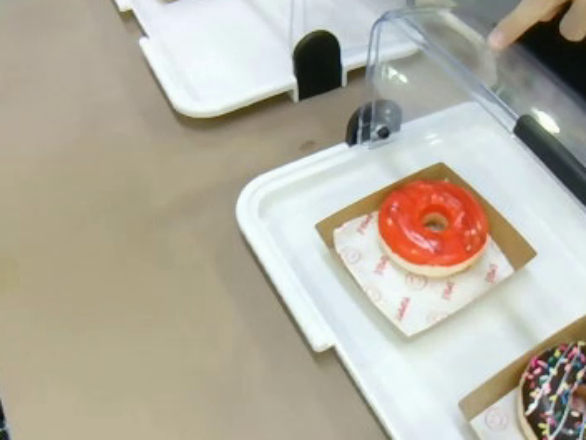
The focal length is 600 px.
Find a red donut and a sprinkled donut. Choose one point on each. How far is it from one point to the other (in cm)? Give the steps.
Red donut: at (434, 223), depth ≈ 49.9 cm
Sprinkled donut: at (581, 412), depth ≈ 41.3 cm
Offset in the image plane ≈ 17.8 cm
Depth offset = 49.9 - 41.3 = 8.6 cm
Straight-line distance = √(offset in the image plane² + depth offset²) = √(17.8² + 8.6²) = 19.8 cm
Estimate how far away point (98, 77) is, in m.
0.637
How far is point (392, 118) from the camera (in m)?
0.531
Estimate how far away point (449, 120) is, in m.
0.586
